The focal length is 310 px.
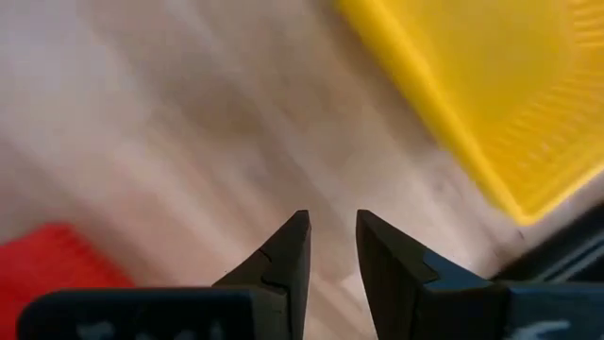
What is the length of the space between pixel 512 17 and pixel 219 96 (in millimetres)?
174

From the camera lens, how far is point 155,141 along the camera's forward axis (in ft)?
0.566

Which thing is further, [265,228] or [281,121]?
[265,228]

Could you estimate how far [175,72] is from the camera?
0.534ft

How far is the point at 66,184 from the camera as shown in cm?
17.2

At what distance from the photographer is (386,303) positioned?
78 mm

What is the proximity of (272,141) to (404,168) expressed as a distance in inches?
3.59

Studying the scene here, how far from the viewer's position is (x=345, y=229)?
214 millimetres

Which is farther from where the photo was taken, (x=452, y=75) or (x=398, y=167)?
(x=398, y=167)

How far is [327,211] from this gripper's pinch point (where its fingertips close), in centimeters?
9.9

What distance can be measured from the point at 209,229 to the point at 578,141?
0.218 metres

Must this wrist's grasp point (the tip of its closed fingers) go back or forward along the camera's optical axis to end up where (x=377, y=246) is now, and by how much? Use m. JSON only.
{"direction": "back", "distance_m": 0.027}

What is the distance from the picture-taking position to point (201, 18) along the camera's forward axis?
157mm

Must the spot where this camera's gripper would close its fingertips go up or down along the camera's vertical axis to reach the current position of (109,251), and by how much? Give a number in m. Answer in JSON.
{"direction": "down", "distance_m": 0.031}

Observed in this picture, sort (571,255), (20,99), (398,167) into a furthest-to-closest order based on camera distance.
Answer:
1. (571,255)
2. (398,167)
3. (20,99)

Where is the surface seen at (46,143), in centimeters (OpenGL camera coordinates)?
(-13.9, 1.5, -16.3)

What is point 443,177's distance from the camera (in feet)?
0.705

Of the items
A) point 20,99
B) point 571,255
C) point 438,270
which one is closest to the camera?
point 438,270

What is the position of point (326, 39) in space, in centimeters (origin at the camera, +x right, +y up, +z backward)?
(1.1, 7.4, -17.1)

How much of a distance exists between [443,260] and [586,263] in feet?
0.843

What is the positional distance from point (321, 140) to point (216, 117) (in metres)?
0.063

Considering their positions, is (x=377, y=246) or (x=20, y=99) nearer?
(x=377, y=246)

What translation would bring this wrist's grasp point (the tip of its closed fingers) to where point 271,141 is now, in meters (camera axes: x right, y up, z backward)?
(-0.031, 0.037, -0.075)

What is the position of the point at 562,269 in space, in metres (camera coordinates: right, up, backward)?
(0.201, -0.077, -0.236)

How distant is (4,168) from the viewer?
0.163 metres

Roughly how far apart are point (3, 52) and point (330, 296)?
0.240m

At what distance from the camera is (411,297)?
0.210 feet
